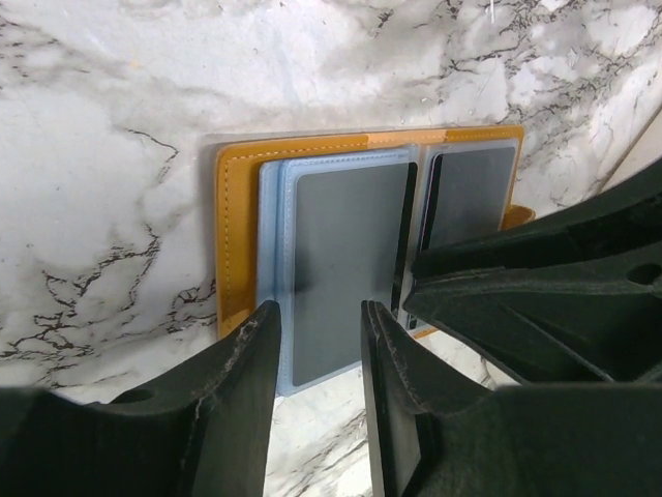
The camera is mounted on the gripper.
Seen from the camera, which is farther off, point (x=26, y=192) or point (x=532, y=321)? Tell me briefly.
It's point (x=532, y=321).
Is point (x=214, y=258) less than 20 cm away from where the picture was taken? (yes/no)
Yes
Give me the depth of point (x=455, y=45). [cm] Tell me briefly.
About 17 cm from the camera.
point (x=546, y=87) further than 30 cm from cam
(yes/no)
No
